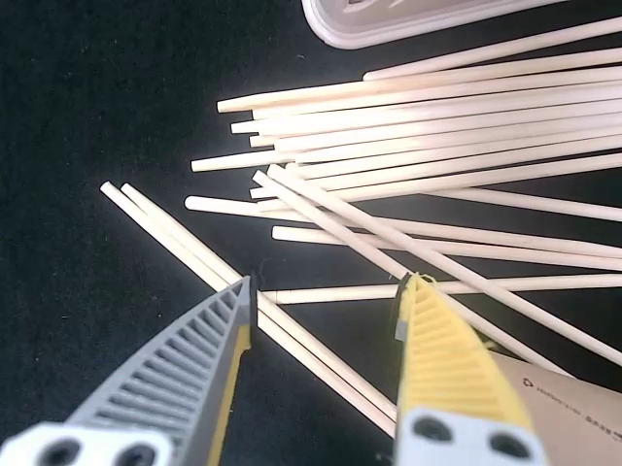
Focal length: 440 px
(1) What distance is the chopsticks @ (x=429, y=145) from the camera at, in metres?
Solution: Approximately 0.191 m.
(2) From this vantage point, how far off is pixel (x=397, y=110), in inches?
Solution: 7.5 in.
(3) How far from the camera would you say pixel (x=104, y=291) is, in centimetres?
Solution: It's roughly 19.4 cm from the lens.
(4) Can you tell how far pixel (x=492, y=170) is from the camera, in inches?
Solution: Looks like 7.5 in.
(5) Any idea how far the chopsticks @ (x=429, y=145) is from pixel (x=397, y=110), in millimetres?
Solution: Best guess: 20 mm.
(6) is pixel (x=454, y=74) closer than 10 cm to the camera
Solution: nope
